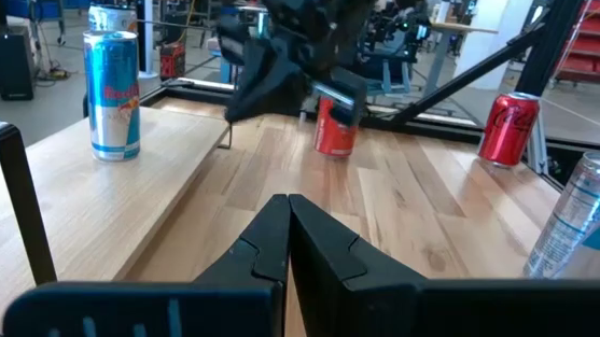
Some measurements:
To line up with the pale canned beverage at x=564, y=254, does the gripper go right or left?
right
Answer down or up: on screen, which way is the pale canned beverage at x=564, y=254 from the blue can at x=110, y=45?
down
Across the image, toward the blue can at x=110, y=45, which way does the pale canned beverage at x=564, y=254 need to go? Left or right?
left
